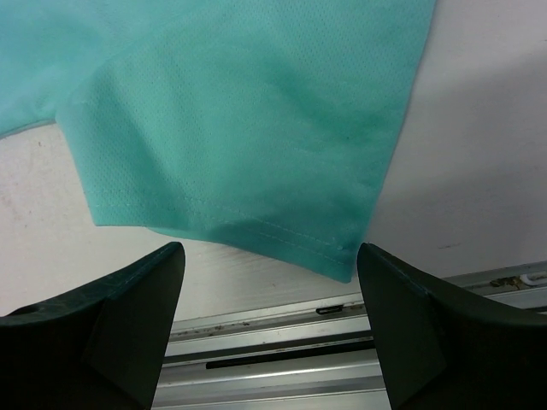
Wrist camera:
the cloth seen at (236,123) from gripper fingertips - 5.6 centimeters.
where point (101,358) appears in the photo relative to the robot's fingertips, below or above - Below.
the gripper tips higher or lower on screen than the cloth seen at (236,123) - Lower.
